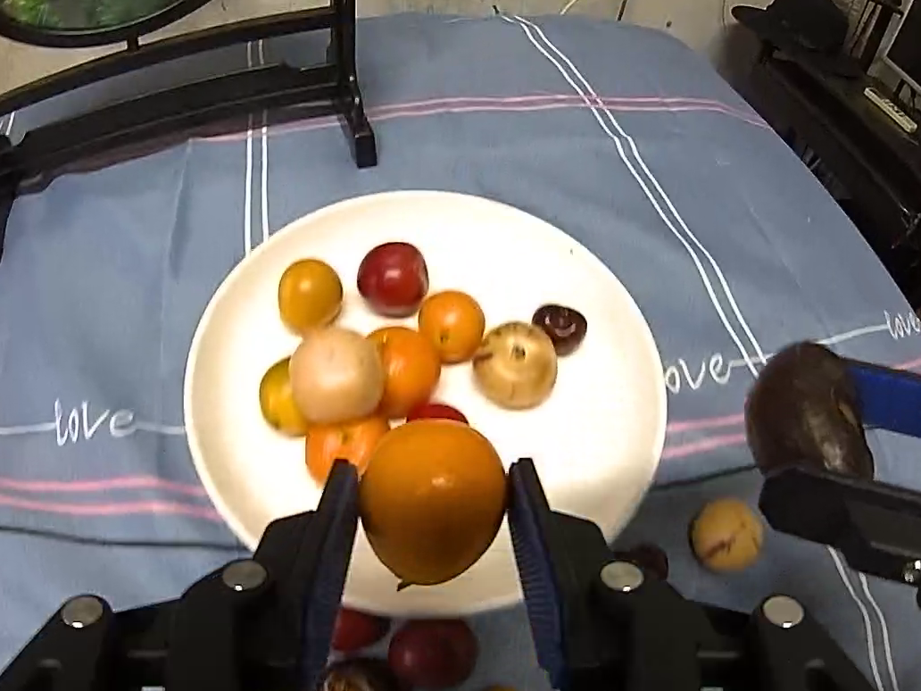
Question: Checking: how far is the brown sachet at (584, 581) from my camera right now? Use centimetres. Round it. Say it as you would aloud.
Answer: not visible

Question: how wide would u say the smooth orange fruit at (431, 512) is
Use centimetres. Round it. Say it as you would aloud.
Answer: three centimetres

